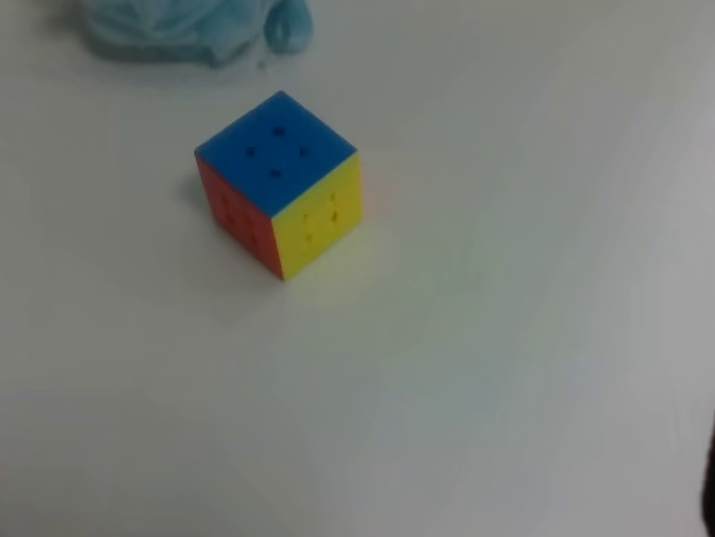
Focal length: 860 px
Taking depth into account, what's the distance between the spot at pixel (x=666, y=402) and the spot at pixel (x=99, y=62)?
Approx. 14.4 inches

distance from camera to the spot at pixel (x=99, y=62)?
Approx. 20.4 inches

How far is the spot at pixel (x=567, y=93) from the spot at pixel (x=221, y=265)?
Approx. 8.6 inches

